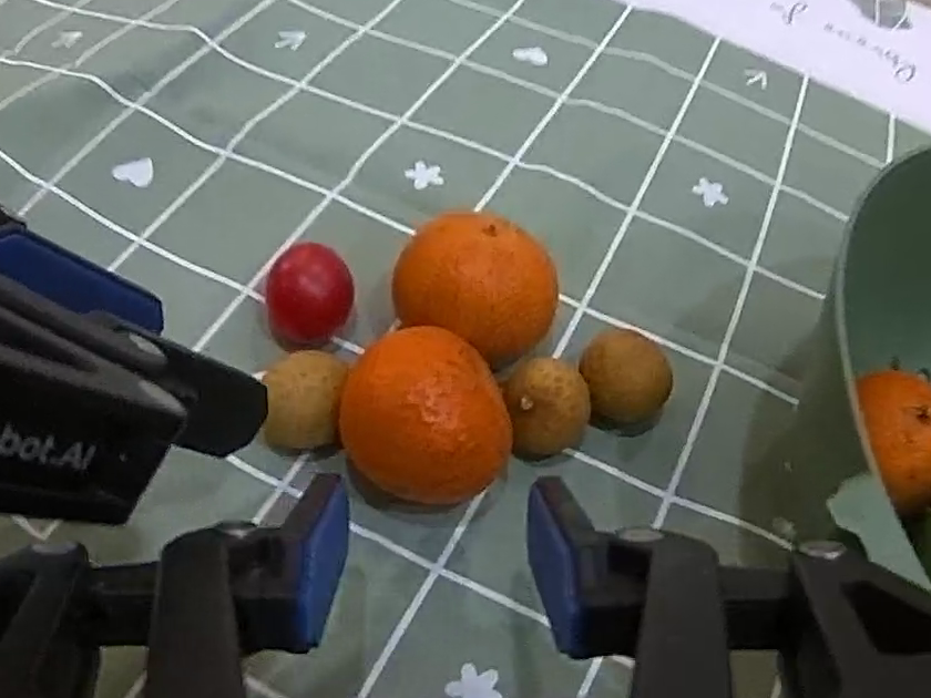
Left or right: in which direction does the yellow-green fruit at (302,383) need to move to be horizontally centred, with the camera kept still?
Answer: right
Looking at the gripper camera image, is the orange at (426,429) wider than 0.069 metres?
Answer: no
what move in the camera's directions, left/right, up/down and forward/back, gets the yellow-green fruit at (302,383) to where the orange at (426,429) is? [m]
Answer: right: 0.033, down: 0.008, back: 0.022
